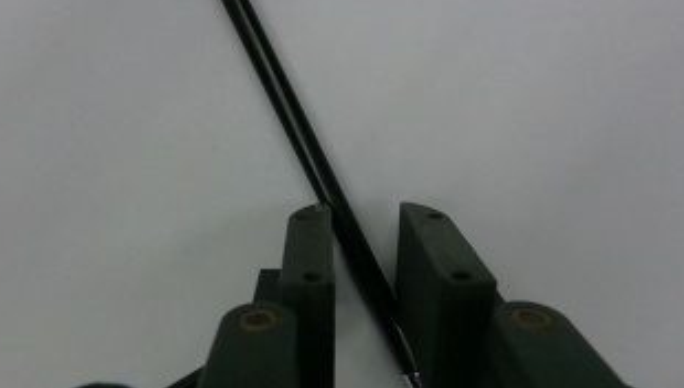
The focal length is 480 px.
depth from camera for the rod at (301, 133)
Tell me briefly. Estimated at 10.9cm.
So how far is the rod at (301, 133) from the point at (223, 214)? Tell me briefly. About 2.6cm.
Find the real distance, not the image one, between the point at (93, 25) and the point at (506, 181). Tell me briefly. They're about 10.1cm apart.
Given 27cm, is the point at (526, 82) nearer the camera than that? yes
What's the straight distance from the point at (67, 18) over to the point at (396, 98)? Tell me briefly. Close to 7.7cm.
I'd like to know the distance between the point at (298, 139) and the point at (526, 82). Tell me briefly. My estimate is 5.4cm.
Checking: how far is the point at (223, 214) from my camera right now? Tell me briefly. It's roughly 10.9cm from the lens.
